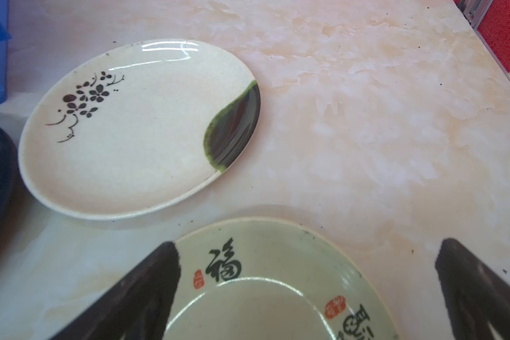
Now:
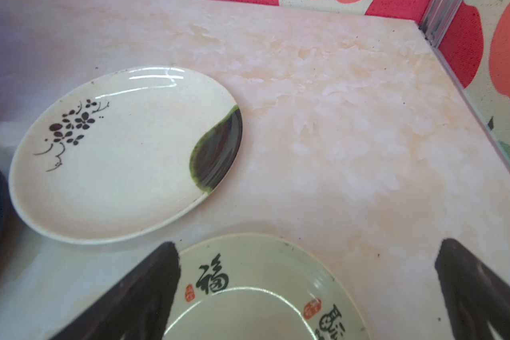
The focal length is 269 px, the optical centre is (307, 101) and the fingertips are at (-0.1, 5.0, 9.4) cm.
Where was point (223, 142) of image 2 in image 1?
[239, 119]
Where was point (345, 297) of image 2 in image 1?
[374, 297]
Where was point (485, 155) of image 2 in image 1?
out of view
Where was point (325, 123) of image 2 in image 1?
[351, 104]
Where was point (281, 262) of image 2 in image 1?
[300, 252]
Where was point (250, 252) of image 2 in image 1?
[265, 238]
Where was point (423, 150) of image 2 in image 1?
[464, 136]
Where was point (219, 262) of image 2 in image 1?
[231, 247]
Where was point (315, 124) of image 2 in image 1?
[341, 104]
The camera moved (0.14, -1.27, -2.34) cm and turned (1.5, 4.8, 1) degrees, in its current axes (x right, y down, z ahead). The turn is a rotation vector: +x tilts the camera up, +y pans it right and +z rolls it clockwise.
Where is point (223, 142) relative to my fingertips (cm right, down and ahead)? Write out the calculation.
Same point in image 1: (239, 119)
Lens distortion: small, but non-square pixels can throw off triangulation
Depth ≈ 22.2 cm
Right of the camera ≈ -7.0 cm
Down from the camera ≈ 3.1 cm
Offset = (right, down, depth) − fingertips = (-7.0, 3.1, 22.2) − (-0.1, 5.0, 9.4) = (-6.9, -1.9, 12.8) cm
Is that point where the fingertips would close? no
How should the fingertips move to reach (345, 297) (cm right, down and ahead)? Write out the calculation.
Same point in image 1: (374, 297)
Lens distortion: small
Corrected for the turn = (374, 297) rotated by (-1.5, -4.8, -1) degrees = (355, 303)
Shift in x = 355 − 345 = 10 px
Pixels from centre = 355 − 307 = 48 px
Depth = (focal length × move right − pixels from centre × move ahead) ÷ shift = (269 × 0.14 − 48 × (-2.34)) ÷ 10 = (37.66 − (-112.32)) ÷ 10 = 149.98 ÷ 10 = 15.0 cm
Right of the camera ≈ 2.1 cm
Down from the camera ≈ 10.3 cm
Offset = (right, down, depth) − fingertips = (2.1, 10.3, 15.0) − (-0.1, 5.0, 9.4) = (2.2, 5.3, 5.6) cm
Is that point where the fingertips would close? no
